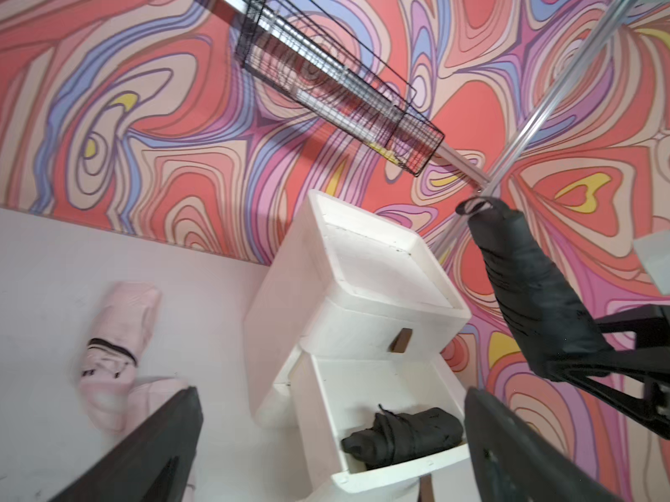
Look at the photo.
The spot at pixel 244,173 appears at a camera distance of 618 mm.
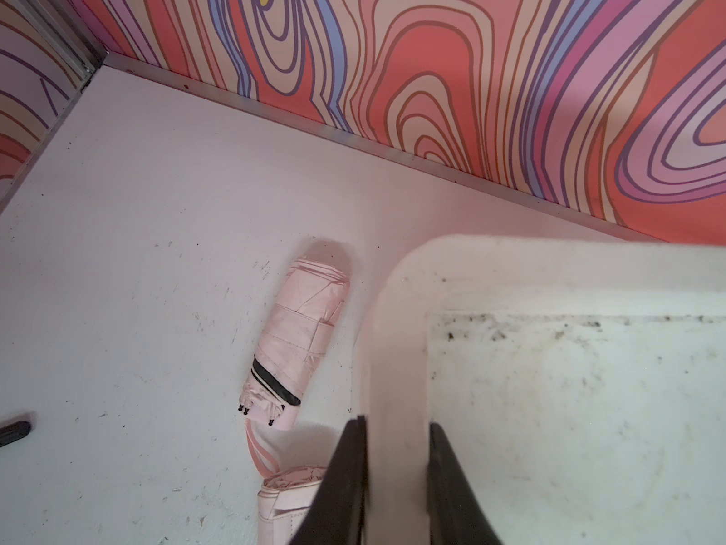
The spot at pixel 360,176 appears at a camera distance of 398 mm.
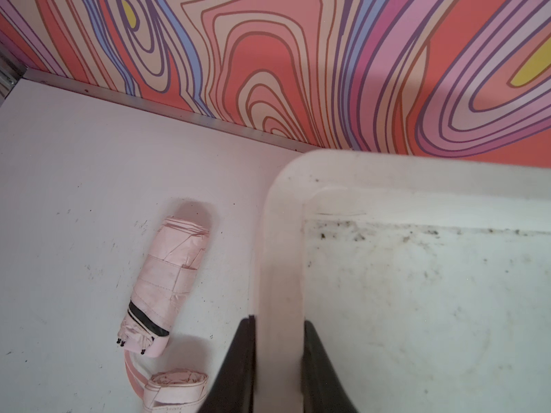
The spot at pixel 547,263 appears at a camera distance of 135 mm.
